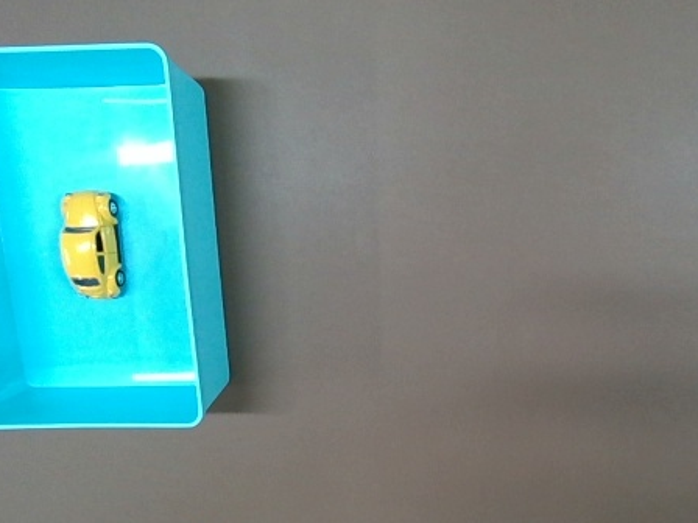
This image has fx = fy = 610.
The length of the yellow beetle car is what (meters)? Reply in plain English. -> Looks like 0.102 m.
